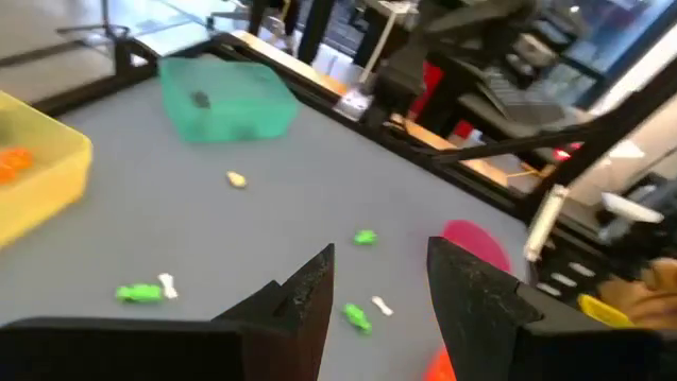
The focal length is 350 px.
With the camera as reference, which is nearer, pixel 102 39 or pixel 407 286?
pixel 407 286

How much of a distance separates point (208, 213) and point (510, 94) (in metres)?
0.955

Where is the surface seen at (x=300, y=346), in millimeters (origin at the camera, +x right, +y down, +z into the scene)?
(-7, 28, 60)

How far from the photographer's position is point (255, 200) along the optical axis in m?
0.473

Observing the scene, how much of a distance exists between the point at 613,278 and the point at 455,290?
2.796ft

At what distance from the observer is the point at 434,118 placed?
3.372 feet

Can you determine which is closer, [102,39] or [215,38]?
[215,38]

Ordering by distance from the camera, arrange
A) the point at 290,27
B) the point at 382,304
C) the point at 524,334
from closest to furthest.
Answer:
1. the point at 524,334
2. the point at 382,304
3. the point at 290,27

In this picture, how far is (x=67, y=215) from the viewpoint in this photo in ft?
1.172

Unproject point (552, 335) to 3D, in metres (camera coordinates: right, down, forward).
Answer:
(0.032, 0.022, 0.051)

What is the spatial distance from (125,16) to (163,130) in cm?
256.9

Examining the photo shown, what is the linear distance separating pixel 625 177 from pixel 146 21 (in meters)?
4.042

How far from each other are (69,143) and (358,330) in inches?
14.62

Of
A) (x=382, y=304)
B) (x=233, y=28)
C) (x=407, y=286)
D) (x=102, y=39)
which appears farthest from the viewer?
(x=233, y=28)

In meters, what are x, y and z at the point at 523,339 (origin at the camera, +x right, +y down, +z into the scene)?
(0.031, 0.025, 0.056)

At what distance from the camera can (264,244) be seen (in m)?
0.427

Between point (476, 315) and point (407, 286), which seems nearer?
point (476, 315)

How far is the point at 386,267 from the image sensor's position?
1.562 feet

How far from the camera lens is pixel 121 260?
34.6 centimetres

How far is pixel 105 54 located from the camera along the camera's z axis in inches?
78.06

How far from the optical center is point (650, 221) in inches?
25.94

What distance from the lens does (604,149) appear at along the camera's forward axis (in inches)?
23.53

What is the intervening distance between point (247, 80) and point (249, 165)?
0.617 feet
